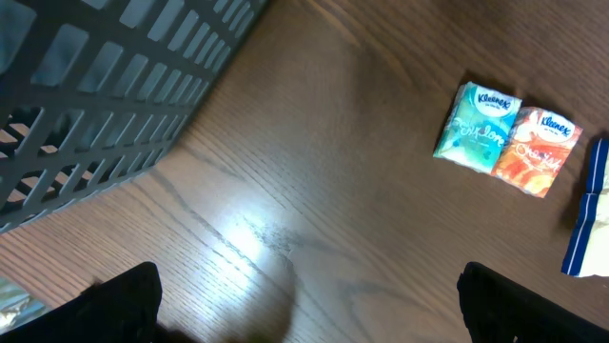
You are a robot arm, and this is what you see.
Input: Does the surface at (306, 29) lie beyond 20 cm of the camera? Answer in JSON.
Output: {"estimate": true}
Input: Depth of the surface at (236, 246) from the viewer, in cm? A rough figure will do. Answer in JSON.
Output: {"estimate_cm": 34}
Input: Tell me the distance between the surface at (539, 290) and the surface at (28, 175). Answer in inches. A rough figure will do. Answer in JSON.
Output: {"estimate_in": 17}
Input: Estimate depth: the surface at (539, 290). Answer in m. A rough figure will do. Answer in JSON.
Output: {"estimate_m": 0.32}
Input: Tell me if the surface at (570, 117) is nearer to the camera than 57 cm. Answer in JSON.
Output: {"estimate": true}
